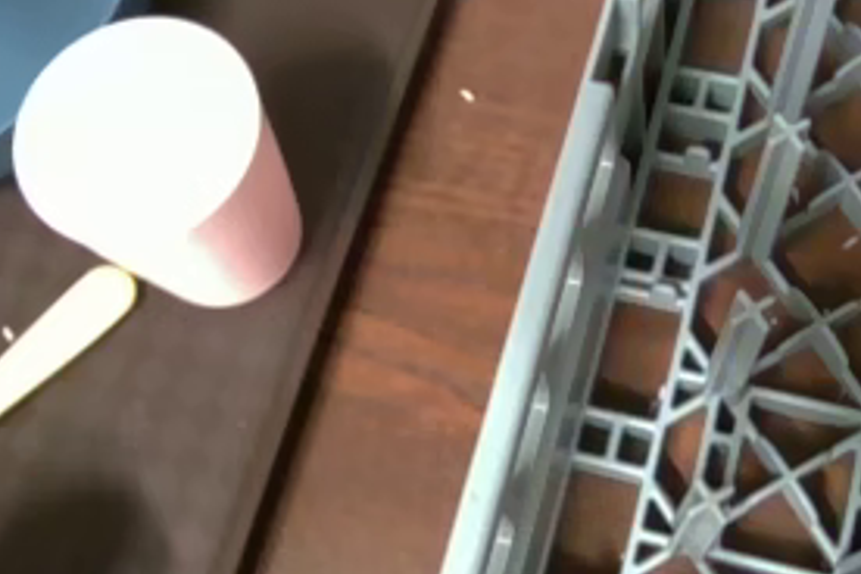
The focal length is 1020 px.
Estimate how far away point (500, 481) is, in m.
0.251
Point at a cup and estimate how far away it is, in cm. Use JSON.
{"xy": [145, 151], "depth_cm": 30.7}
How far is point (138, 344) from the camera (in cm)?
37.6
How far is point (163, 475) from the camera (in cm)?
36.1
